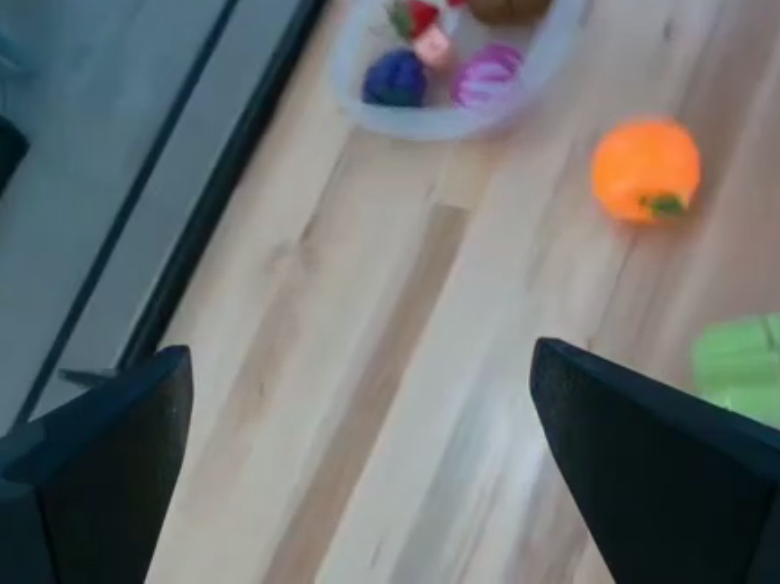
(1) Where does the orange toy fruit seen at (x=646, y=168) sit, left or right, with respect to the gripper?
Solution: right
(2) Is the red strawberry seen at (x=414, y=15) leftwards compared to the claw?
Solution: no
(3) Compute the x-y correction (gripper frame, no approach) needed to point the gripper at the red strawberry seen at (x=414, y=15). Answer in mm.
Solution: right by 73; up by 86
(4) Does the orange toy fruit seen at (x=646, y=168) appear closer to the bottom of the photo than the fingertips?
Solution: no
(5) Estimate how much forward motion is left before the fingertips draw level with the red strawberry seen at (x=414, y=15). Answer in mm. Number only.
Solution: 395
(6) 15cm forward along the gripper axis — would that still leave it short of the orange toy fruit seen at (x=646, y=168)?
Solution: yes
